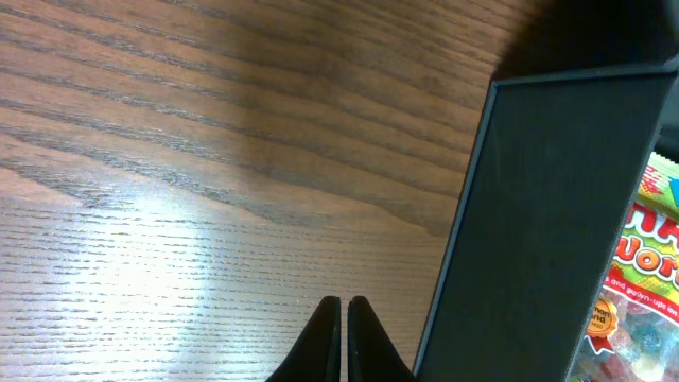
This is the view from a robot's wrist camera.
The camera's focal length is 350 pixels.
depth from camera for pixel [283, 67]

0.148 meters

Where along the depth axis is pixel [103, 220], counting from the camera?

0.143 meters

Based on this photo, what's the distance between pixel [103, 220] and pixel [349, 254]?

0.112 meters

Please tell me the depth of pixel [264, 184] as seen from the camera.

0.158 meters

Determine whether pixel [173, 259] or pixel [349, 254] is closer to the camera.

pixel [173, 259]

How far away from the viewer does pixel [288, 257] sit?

0.170 meters

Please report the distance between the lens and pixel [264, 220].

0.162 meters

